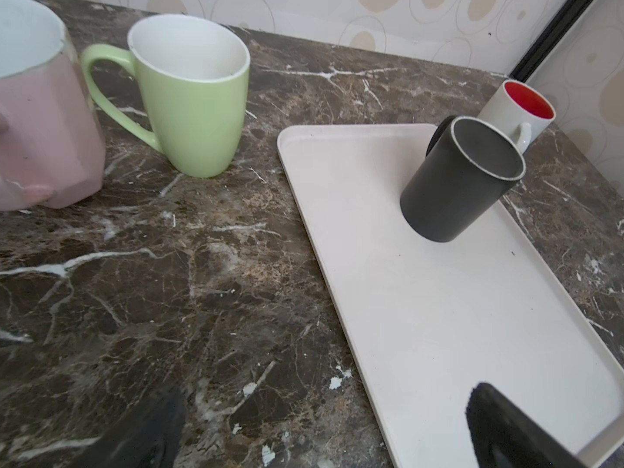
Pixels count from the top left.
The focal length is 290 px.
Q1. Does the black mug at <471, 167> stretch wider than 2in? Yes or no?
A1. yes

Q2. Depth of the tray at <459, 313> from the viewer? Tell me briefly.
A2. Its depth is about 11.3in.

